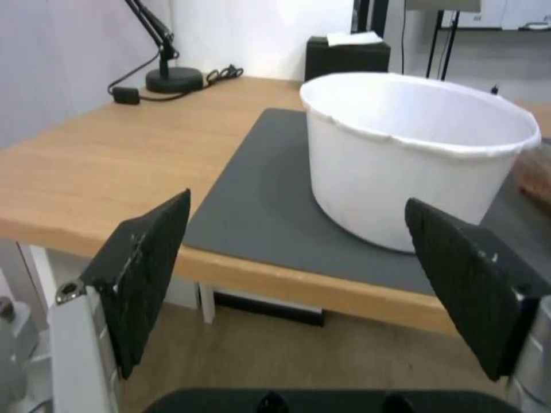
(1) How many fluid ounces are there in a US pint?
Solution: 16 fluid ounces
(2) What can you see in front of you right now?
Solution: I see a wooden table with a dark grey mat and a large container on it, a lamp base with a cable further back, and my two black gripper fingers on either side.
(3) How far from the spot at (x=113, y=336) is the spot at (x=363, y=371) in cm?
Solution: 112.8
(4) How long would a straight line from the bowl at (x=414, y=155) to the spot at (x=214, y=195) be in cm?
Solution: 22.9
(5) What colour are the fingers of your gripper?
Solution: My gripper's fingers are black.
